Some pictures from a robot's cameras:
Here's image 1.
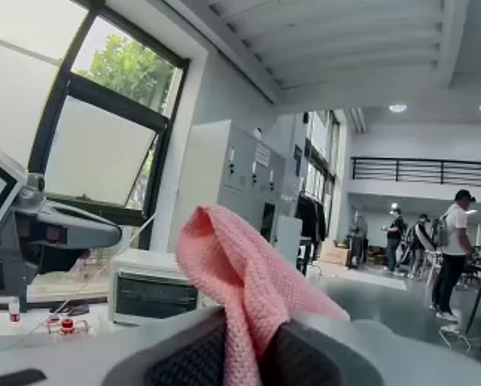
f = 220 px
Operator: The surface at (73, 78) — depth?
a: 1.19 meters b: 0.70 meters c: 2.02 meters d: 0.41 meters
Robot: a
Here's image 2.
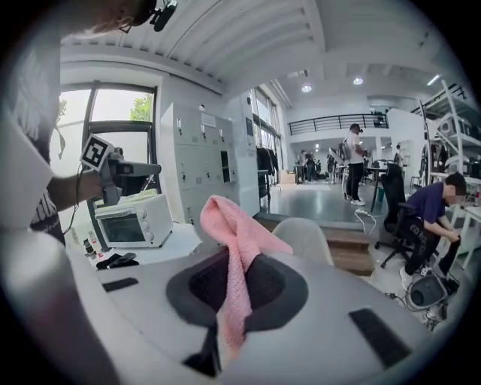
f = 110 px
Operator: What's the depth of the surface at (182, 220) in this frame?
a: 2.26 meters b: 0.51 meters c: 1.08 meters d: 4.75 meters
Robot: c
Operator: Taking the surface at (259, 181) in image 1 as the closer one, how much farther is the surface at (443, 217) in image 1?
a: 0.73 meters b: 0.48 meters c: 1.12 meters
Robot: b
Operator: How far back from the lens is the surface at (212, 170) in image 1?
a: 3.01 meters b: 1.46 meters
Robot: b
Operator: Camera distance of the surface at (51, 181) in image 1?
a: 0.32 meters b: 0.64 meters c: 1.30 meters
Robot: c
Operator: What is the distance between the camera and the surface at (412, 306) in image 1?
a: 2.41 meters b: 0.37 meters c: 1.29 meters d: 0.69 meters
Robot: a
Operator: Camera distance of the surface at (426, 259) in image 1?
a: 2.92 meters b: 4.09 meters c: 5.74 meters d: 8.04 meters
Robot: b
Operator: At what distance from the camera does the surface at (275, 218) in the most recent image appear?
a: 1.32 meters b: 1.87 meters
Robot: b
